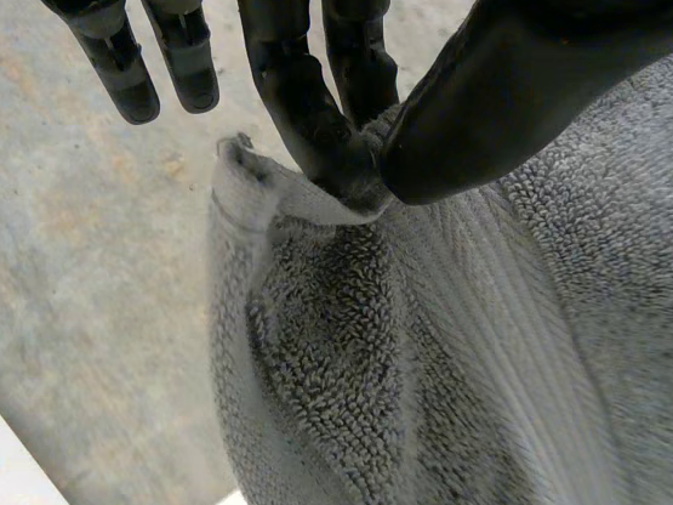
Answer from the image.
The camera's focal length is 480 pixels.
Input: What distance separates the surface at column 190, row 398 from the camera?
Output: around 62.3 cm
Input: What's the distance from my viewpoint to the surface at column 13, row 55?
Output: around 55.2 cm
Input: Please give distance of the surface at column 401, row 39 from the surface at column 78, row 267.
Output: around 54.6 cm
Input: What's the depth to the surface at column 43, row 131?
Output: around 56.3 cm
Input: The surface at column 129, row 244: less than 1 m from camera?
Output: yes
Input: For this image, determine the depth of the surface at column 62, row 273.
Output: around 57.3 cm
